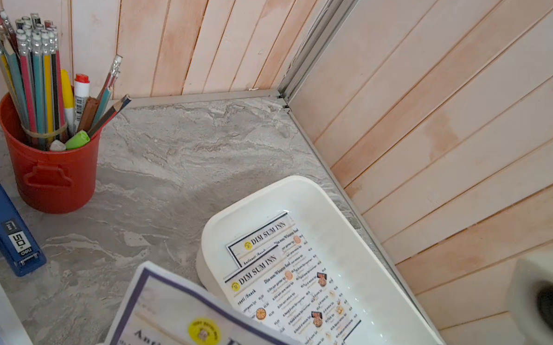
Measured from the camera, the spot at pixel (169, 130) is 50.9 cm away.
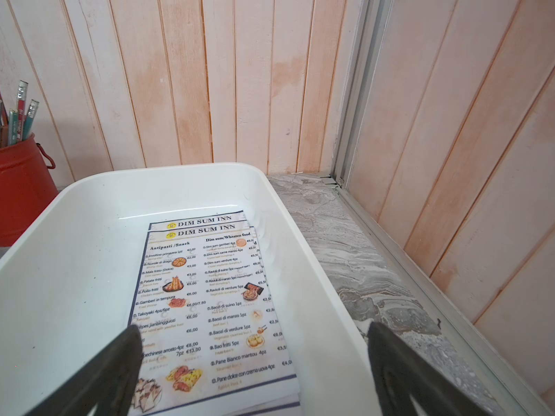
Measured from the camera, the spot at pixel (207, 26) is 37.1 cm away.
